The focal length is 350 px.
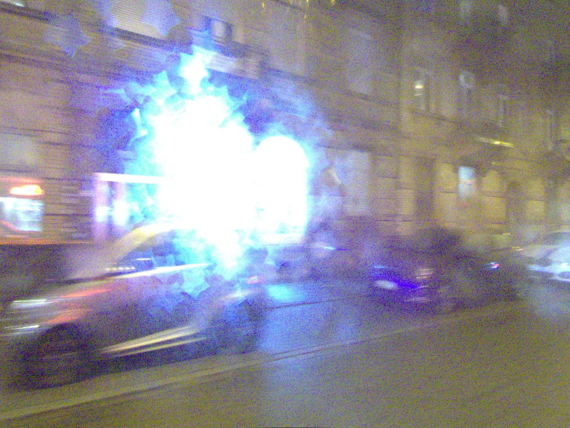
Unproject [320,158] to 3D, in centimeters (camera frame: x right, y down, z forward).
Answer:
(105, -158, 1036)

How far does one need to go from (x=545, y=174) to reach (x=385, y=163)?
10942 mm

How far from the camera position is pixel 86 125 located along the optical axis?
24.3ft

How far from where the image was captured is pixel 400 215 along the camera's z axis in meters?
11.9

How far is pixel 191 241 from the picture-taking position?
426 centimetres

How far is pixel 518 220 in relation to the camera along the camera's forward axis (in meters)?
15.8

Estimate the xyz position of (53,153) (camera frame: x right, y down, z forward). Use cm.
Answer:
(-466, -116, 720)

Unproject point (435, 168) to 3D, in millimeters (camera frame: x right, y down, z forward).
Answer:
(5626, -1633, 12950)

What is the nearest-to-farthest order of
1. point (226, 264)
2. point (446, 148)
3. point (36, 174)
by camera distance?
point (226, 264) < point (36, 174) < point (446, 148)

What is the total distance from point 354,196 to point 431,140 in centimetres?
400

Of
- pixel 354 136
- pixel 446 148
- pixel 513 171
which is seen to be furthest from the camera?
pixel 513 171

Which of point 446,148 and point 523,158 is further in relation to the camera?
point 523,158

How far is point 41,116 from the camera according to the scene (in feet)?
23.4

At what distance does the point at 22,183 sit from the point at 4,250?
137 centimetres

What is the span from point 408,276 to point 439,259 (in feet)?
2.01

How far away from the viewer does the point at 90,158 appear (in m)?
7.44

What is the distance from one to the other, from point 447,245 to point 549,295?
276 centimetres

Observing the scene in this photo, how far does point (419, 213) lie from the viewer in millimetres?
12460

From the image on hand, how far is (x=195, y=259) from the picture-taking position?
393 centimetres

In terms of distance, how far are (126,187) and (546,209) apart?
1899cm

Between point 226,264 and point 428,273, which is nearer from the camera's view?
point 226,264

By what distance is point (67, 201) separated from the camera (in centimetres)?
722

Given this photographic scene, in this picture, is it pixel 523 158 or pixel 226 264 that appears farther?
pixel 523 158
